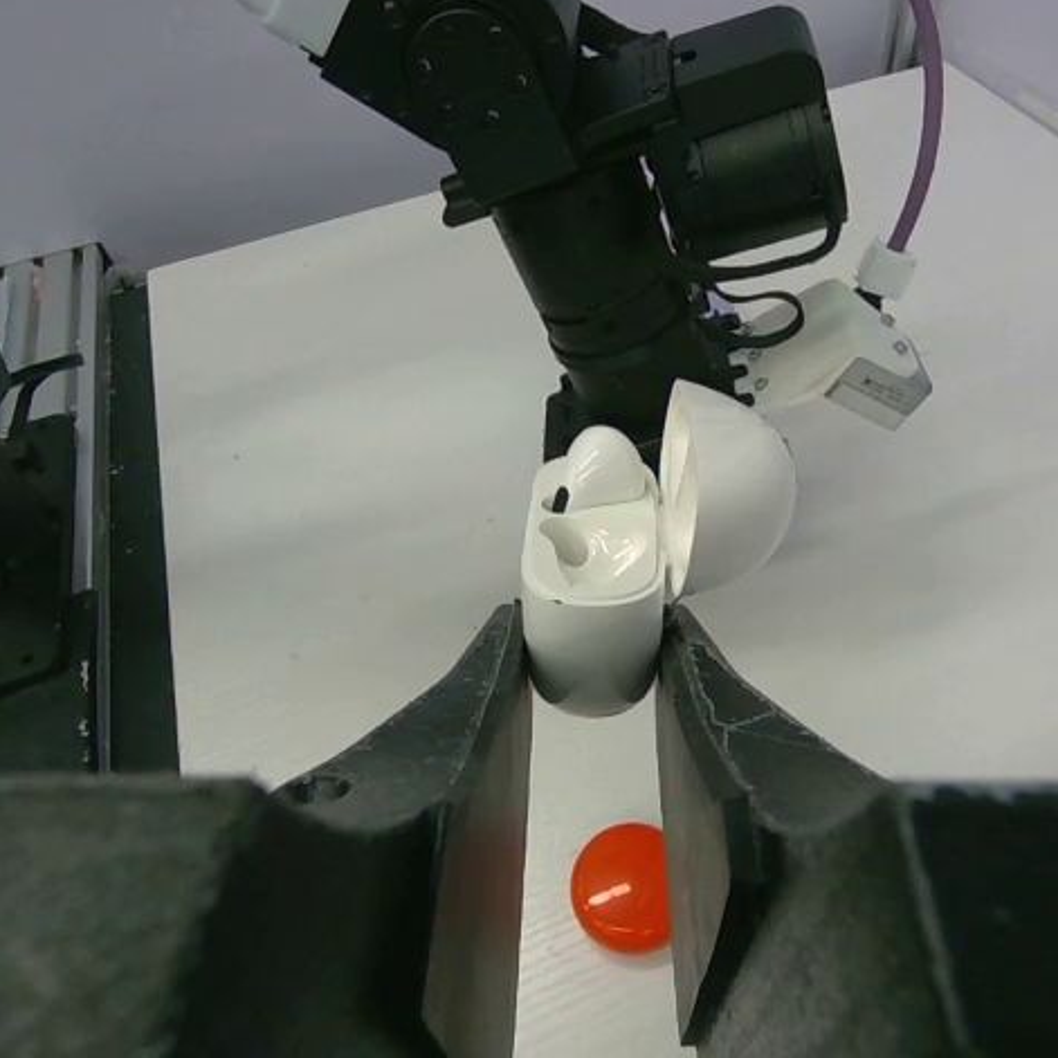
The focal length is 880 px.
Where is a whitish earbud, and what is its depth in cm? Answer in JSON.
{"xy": [605, 472], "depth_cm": 13.5}
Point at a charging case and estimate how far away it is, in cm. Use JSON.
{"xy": [636, 542], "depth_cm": 12.7}
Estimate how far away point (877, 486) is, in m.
0.475
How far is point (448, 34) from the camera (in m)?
0.237
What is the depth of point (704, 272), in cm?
30.3
